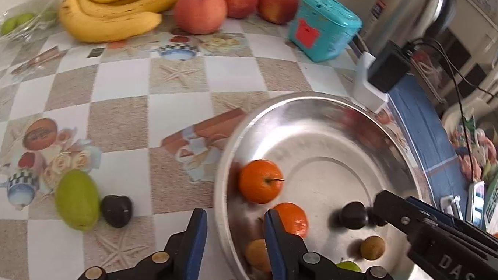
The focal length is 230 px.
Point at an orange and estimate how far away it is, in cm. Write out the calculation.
Location: (260, 177)
Endpoints: (241, 193), (279, 168)
Size in the image = √((279 - 241)² + (193 - 168)²) = 45 px
Real size ≈ 3.7 cm
Distance = focal length × real size / size in the image = 230 × 3.7 / 45 = 18.9 cm
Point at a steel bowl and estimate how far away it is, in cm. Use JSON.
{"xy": [334, 156], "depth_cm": 23.5}
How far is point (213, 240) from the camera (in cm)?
17.6
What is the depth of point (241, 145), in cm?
18.7
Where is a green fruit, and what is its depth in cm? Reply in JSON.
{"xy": [76, 194], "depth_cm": 13.8}
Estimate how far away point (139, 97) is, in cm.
22.1
